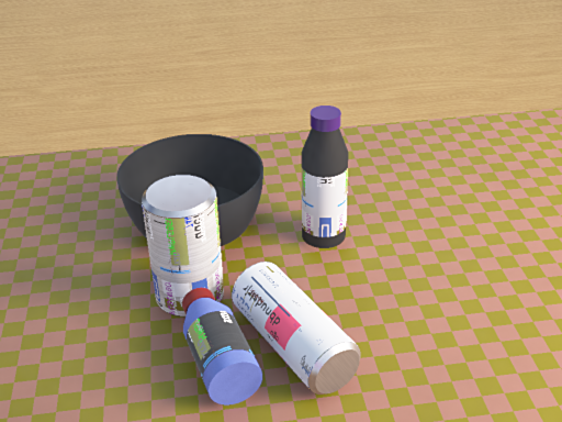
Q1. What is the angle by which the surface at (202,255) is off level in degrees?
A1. 90

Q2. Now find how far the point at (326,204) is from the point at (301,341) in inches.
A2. 7.4

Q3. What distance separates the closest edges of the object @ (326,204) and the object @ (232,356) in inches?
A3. 5.6

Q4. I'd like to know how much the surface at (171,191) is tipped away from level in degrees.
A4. 0

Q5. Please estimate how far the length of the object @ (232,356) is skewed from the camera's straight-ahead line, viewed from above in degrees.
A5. 21

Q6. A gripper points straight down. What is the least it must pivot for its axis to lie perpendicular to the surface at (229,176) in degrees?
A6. 70

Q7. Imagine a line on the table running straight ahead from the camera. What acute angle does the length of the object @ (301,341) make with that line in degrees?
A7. 32

